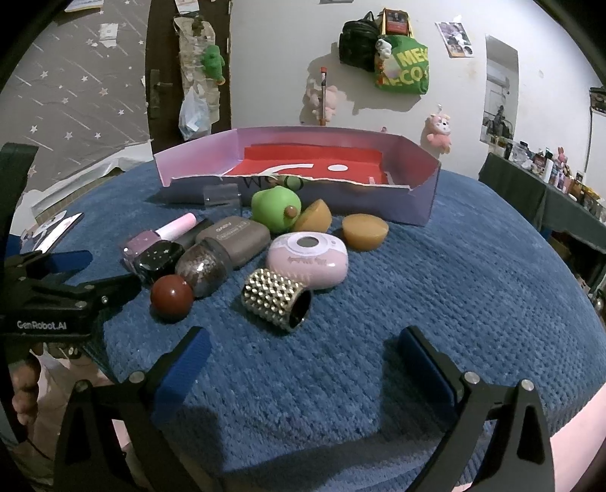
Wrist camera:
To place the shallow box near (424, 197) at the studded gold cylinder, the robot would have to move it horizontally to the left in the image.
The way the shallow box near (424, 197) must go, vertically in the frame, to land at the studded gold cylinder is down.
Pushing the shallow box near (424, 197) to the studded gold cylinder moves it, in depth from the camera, closer
